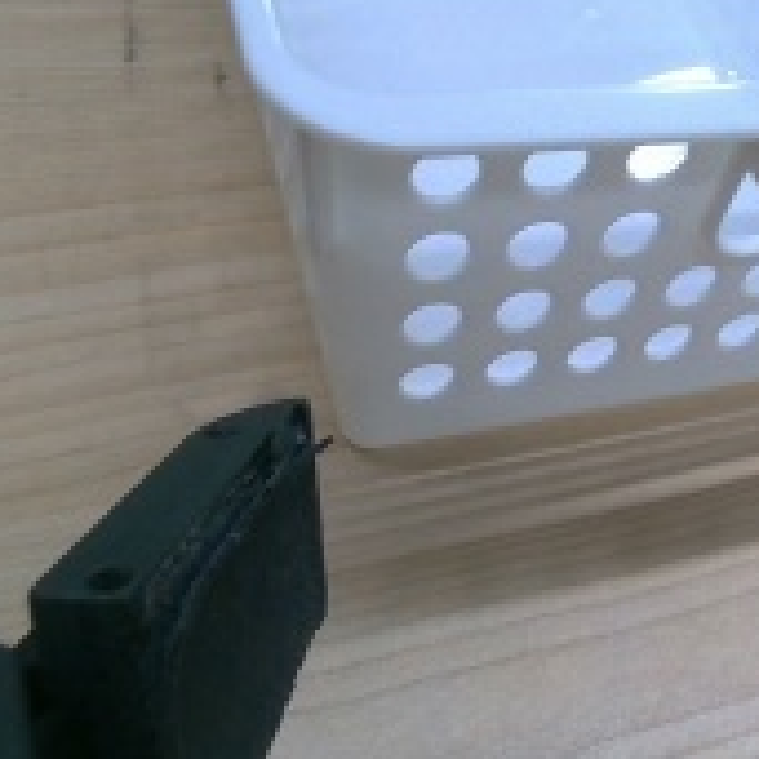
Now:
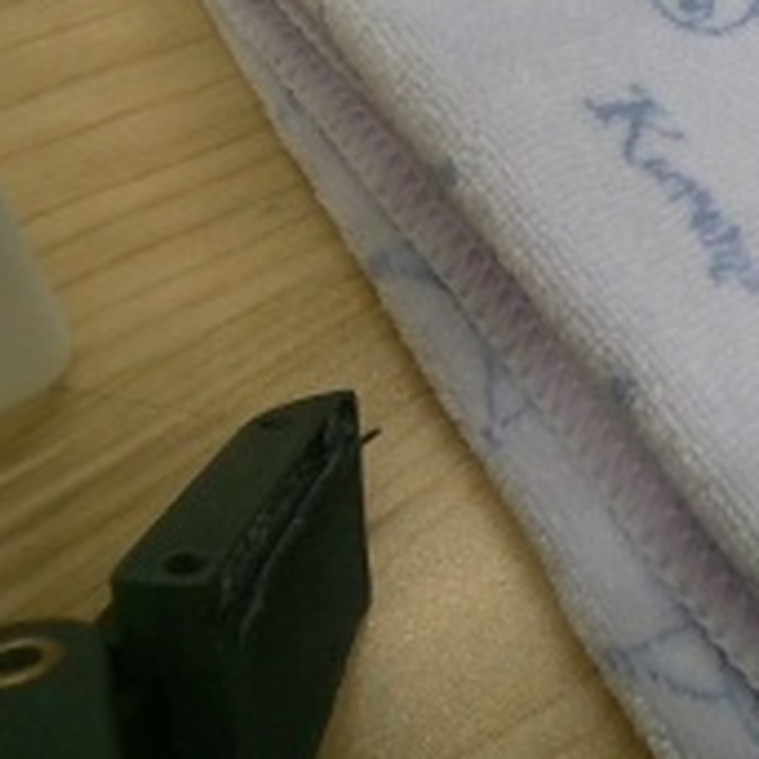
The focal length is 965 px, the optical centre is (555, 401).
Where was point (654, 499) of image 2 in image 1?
out of view
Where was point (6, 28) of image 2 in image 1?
out of view
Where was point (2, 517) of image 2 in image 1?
out of view
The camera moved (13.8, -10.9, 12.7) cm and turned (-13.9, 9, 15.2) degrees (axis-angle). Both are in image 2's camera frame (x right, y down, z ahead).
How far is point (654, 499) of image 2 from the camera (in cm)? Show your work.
Match in image 1: out of view, so can't triangulate
Depth by eye: about 8.5 cm
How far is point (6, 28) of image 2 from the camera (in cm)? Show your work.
Match in image 1: out of view, so can't triangulate
Depth by eye: about 12.9 cm
